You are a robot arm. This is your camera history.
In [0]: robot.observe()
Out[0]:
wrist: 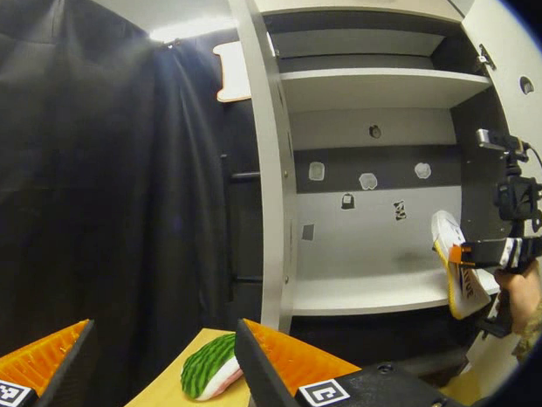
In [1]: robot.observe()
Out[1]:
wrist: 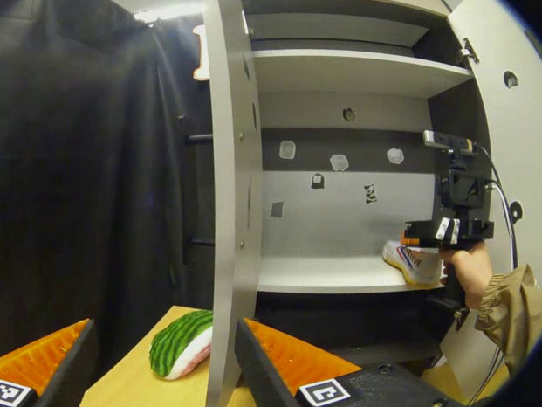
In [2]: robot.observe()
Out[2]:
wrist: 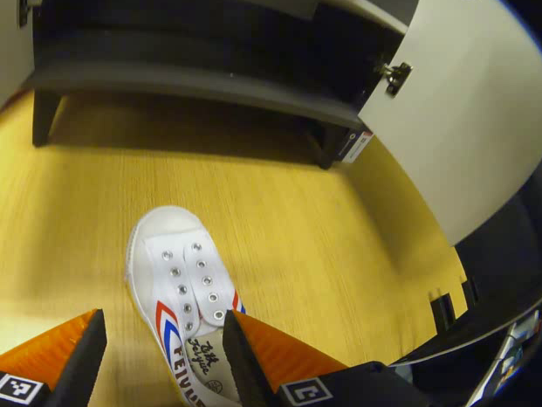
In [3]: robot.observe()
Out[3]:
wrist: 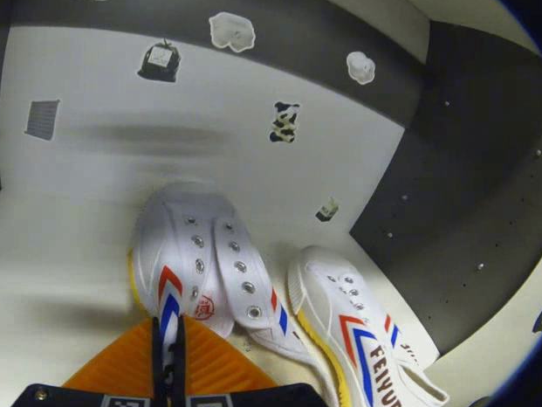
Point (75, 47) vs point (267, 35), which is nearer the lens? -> Should be point (75, 47).
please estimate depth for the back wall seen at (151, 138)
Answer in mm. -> It's 206 millimetres away.
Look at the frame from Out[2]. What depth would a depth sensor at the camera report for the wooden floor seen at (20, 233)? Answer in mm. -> Looks like 199 millimetres.
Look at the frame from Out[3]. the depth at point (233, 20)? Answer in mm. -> 175 millimetres.
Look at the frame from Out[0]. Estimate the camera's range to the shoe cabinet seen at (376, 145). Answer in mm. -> It's about 638 millimetres away.
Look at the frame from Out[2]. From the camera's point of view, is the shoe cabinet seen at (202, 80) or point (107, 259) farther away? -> Probably the shoe cabinet seen at (202, 80).
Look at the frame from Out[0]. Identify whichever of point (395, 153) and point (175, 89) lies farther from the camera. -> Point (175, 89).
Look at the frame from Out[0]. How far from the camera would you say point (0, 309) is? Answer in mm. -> About 277 millimetres from the camera.
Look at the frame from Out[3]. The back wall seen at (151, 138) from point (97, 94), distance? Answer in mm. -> That's roughly 61 millimetres.
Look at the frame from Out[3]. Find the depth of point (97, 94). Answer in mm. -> I'd estimate 165 millimetres.
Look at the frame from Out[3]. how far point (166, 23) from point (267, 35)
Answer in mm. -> Around 82 millimetres.
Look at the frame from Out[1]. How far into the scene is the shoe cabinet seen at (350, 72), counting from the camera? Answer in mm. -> Somewhere near 482 millimetres.
